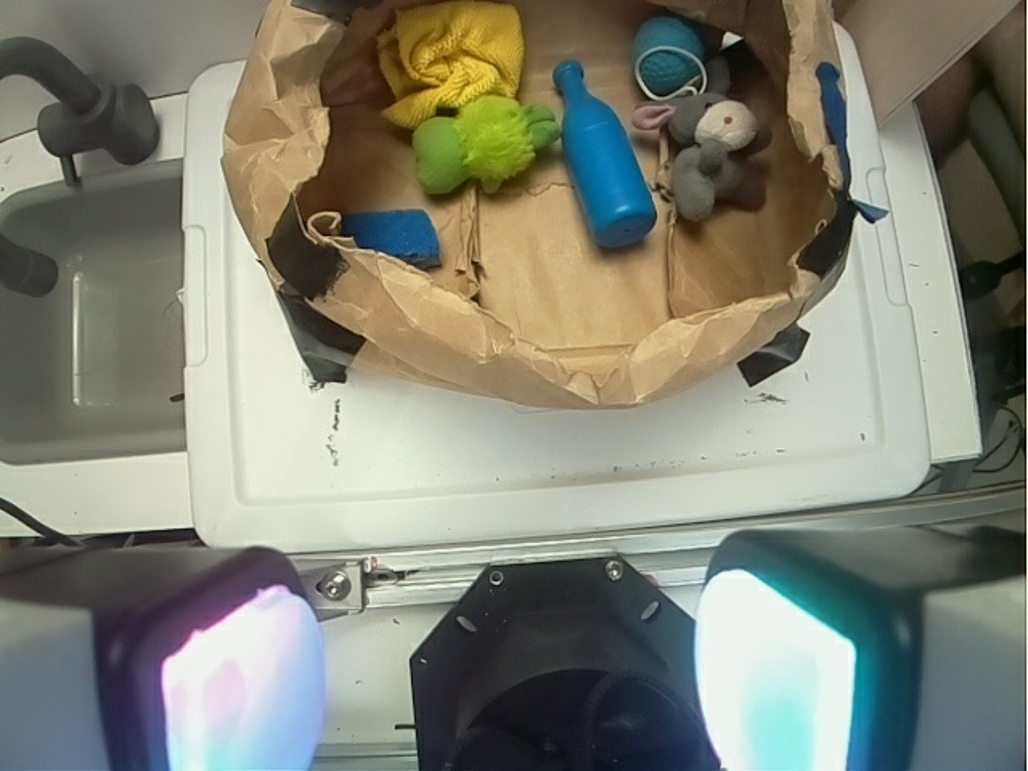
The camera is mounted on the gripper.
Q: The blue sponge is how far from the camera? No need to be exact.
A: The distance from the camera to the blue sponge is 11 inches.
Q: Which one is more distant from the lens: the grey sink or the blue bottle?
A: Looking at the grey sink and the blue bottle, the one further back is the grey sink.
